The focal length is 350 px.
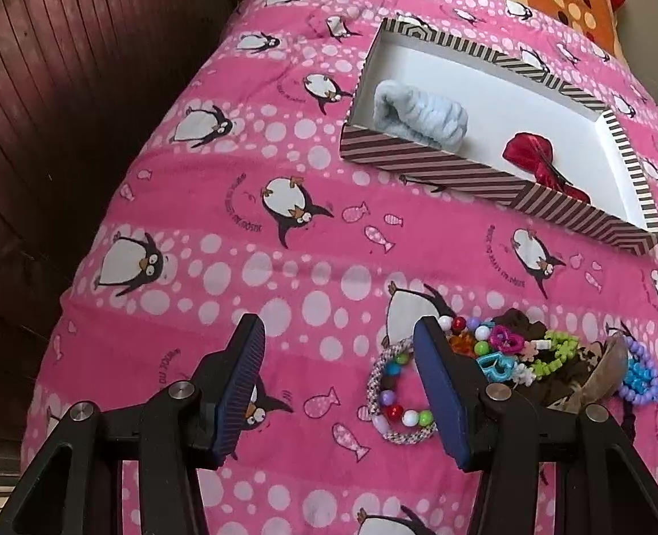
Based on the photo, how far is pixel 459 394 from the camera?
0.257 feet

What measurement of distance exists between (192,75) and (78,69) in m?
0.30

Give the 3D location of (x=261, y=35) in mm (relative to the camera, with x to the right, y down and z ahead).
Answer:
(-79, -260, 330)

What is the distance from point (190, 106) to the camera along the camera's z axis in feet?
0.90

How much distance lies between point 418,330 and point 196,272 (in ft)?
0.49

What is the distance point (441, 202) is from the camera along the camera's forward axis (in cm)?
25.6

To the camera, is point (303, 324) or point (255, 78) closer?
point (303, 324)

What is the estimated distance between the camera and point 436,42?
344 millimetres

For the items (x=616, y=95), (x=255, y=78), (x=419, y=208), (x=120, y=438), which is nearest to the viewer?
(x=120, y=438)

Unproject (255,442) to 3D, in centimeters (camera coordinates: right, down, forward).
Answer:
(-4.0, 9.5, 17.1)

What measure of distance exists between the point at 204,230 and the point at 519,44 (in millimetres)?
508

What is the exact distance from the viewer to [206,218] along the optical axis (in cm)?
22.9

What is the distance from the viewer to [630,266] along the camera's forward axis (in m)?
0.25

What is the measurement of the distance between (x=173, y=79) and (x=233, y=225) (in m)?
0.40

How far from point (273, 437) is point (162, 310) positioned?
0.10 meters

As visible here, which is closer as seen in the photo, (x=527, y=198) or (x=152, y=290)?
(x=152, y=290)

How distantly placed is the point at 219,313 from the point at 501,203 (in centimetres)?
22.7

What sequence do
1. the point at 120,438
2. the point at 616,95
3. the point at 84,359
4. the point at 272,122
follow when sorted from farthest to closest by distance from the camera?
the point at 616,95 → the point at 272,122 → the point at 84,359 → the point at 120,438

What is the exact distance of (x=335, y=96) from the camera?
0.987ft

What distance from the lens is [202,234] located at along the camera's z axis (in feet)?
0.73

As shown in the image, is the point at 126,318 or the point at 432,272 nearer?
the point at 126,318

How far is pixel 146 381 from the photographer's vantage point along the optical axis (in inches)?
6.93

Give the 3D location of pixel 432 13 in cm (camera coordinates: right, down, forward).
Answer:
(15.3, -37.4, 40.6)
